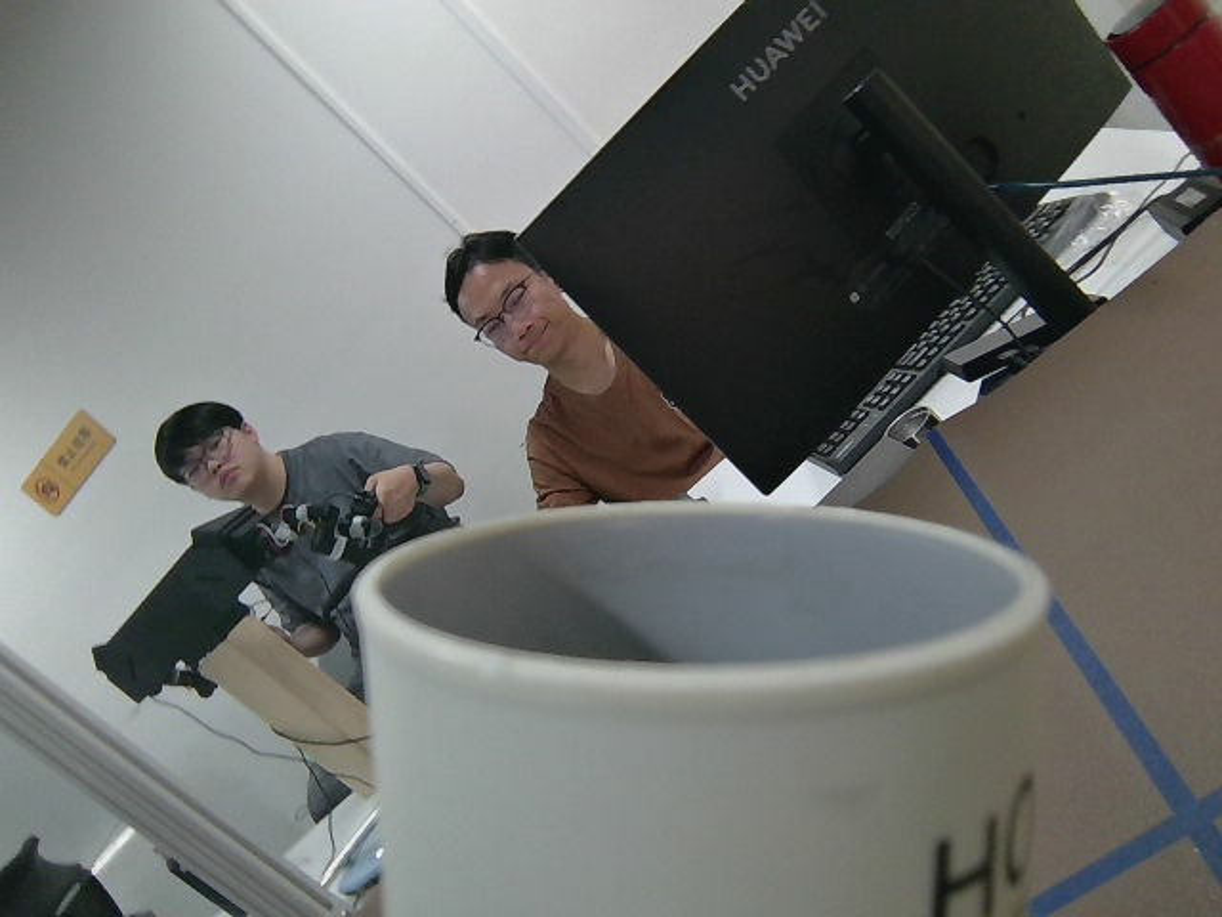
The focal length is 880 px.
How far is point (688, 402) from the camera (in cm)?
76.9
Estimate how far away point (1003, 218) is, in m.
0.71
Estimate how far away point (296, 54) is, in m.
2.46
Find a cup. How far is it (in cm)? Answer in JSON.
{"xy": [646, 707], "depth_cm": 7.7}
